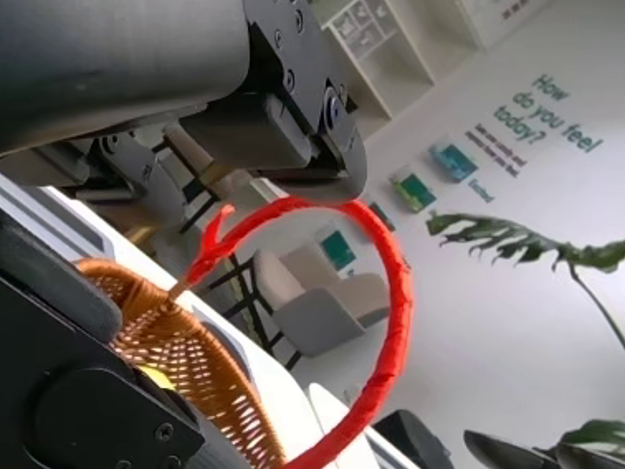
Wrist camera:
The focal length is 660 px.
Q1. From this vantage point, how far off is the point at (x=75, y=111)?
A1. It's roughly 0.07 metres from the lens.

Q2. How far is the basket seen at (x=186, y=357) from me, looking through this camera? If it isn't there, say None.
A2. The basket seen at (x=186, y=357) sits about 0.44 metres away.

